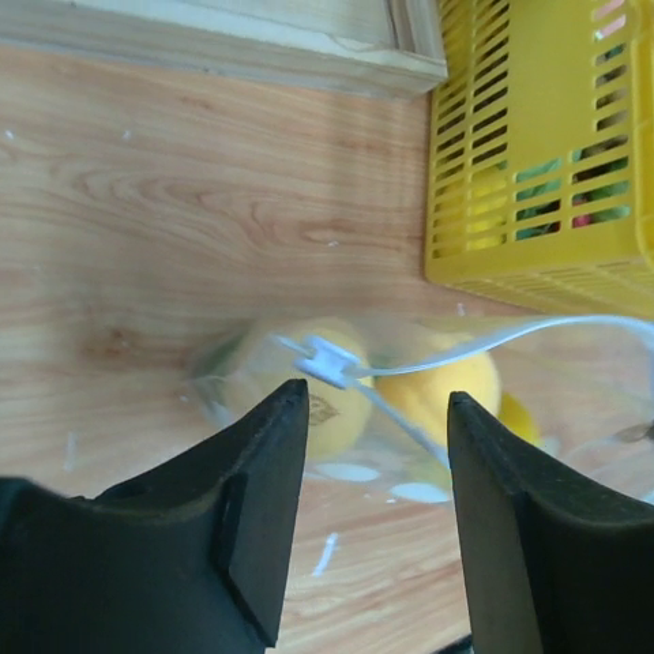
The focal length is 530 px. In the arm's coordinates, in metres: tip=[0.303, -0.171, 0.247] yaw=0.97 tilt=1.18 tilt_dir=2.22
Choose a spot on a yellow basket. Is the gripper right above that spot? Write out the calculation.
Yellow basket: at (566, 139)
Spot straight below the gripper: (150, 414)
Error right in the image ~ 0.201 m
Error up in the image ~ 0.190 m
Image right, in the arm's axes = (cos(yaw), sin(yaw)) = (cos(0.97), sin(0.97)) = (0.565, 0.825)
Image up, in the arm's axes = (-sin(yaw), cos(yaw)) = (-0.825, 0.565)
Move = error right * image right + error up * image up = 0.201 * (0.565, 0.825) + 0.190 * (-0.825, 0.565) = (-0.043, 0.273) m
Goal = tip + move = (0.303, -0.171) + (-0.043, 0.273) = (0.260, 0.102) m
Length of the move = sqrt((-0.043)**2 + 0.273**2) = 0.276 m
Lined up (within 0.02 m)? 0.276 >= 0.02, so no
